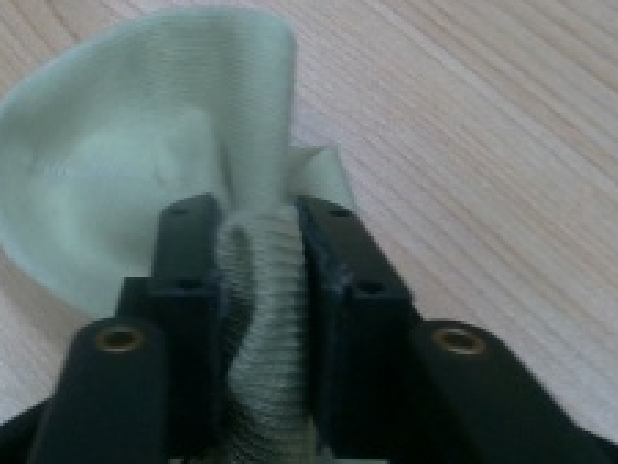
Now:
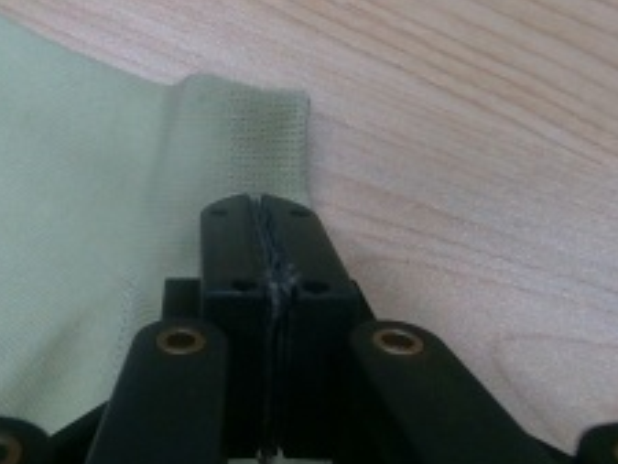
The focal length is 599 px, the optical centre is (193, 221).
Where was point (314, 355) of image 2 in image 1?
on the gripper
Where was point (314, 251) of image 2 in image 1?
on the gripper
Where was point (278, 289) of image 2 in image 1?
on the gripper
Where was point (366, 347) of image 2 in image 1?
on the gripper
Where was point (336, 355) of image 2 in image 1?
on the gripper
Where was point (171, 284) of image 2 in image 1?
on the gripper
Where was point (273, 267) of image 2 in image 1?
on the gripper
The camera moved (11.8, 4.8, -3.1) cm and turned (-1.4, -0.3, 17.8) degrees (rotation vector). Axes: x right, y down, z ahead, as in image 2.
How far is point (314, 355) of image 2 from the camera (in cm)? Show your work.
Same point in image 1: it moves with the camera, so can't triangulate
Depth ~ 7.7 cm
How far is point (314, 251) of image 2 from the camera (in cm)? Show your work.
Same point in image 1: it moves with the camera, so can't triangulate
Depth ~ 8.4 cm
